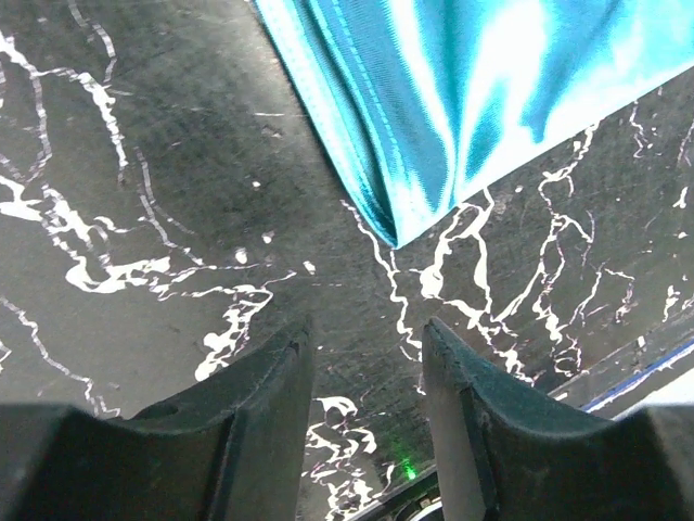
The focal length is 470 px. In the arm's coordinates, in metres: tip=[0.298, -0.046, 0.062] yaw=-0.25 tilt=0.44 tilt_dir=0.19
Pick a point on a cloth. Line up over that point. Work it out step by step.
Cloth: pixel (448, 86)
Where the gripper would land: (320, 237)
Gap right in the picture ≈ 0.047 m
Gap up in the picture ≈ 0.054 m
Picture right, in the arm's axes = (cos(yaw), sin(yaw)) = (cos(-0.25), sin(-0.25)) = (0.969, -0.247)
Picture up, in the arm's axes = (-sin(yaw), cos(yaw)) = (0.247, 0.969)
Move = gap right × picture right + gap up × picture up = 0.047 × (0.969, -0.247) + 0.054 × (0.247, 0.969) = (0.059, 0.041) m
Target = tip + move = (0.298, -0.046) + (0.059, 0.041) = (0.357, -0.005) m
Distance to move = √(0.059² + 0.041²) = 0.072 m
Lined up before moving (within 0.02 m)? 0.072 ≥ 0.02, so no
